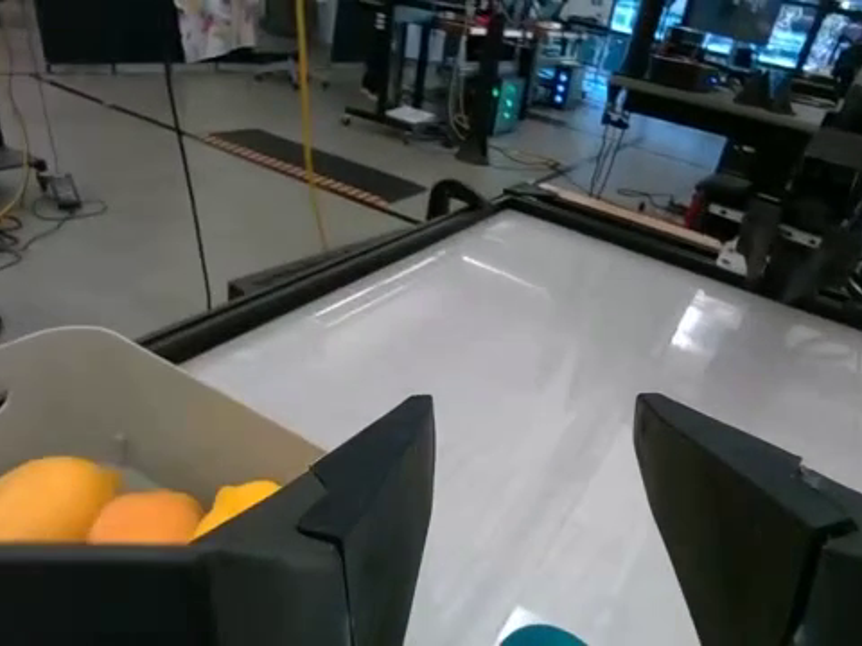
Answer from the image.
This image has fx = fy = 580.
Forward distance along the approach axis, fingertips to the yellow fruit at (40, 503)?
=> About 9.7 cm.
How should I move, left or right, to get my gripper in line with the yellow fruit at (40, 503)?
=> Confirmed: left.
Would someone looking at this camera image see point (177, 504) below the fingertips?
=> Yes.
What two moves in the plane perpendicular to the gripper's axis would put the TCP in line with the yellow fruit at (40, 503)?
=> You'd move 18.7 cm to the left and 9.0 cm down.
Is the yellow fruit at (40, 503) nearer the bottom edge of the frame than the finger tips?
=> Yes.
